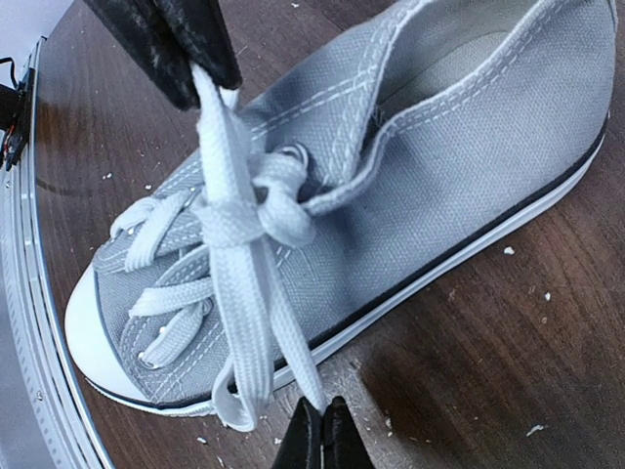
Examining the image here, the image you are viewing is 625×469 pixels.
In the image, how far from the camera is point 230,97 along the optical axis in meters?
0.071

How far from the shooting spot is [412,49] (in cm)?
7.0

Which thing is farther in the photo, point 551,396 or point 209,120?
point 551,396

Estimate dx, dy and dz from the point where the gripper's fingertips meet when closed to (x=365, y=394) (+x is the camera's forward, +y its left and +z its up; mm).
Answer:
(21, -17, -6)

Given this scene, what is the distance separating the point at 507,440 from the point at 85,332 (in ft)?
0.571

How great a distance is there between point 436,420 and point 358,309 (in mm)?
56

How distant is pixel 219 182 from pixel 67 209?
245 mm

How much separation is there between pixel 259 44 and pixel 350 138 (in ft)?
0.425

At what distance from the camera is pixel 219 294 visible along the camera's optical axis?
0.066 m

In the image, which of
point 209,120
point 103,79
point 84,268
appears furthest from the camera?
point 103,79

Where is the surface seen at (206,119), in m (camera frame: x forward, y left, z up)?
(0.062, 0.022, 0.023)

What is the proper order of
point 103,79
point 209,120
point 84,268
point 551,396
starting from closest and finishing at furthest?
point 209,120, point 551,396, point 84,268, point 103,79

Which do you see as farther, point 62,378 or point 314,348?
point 62,378

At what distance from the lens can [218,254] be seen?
6.4 cm

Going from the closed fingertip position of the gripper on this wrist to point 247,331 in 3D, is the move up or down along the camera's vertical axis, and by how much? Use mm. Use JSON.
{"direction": "up", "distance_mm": 33}

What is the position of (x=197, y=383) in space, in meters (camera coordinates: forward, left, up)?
(0.108, 0.044, -0.056)

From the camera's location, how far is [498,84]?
0.067 metres

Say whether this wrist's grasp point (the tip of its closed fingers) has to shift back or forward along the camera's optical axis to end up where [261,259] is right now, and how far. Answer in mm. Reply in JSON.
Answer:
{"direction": "back", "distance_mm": 27}

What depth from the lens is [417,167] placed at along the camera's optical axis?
0.267ft

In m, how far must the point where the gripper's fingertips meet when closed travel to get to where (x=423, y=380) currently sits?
0.039

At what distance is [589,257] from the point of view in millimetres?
88

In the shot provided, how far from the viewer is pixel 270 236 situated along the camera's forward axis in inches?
2.61

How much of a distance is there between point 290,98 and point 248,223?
3.5 centimetres

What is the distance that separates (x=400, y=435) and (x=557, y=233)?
0.092m

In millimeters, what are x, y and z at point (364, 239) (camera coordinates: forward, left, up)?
(86, -13, -2)

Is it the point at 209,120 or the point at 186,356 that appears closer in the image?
the point at 209,120

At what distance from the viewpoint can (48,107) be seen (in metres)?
0.293
